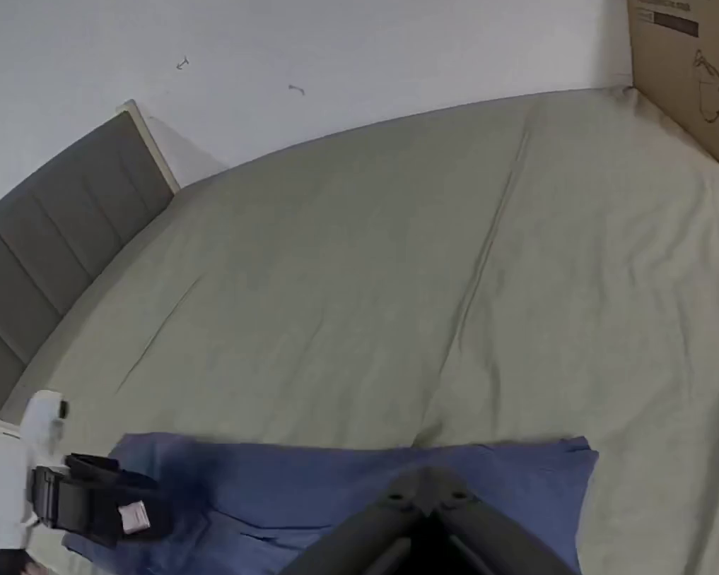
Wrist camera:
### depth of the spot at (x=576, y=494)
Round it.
Approximately 22 cm.

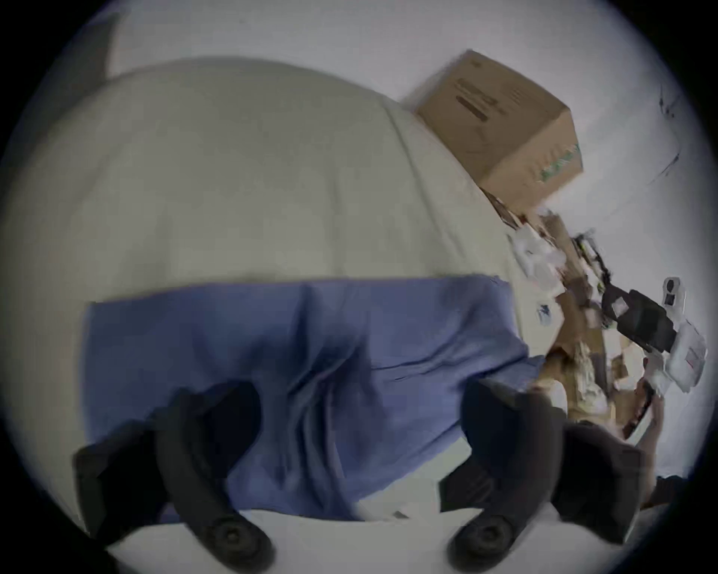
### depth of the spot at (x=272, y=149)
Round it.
Approximately 21 cm.

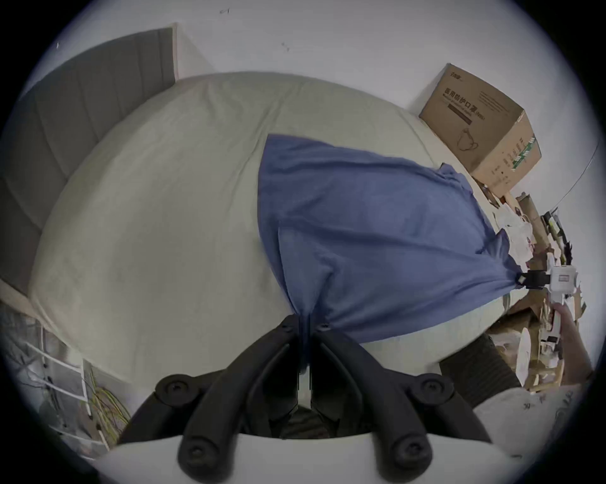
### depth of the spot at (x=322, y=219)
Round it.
Approximately 23 cm.

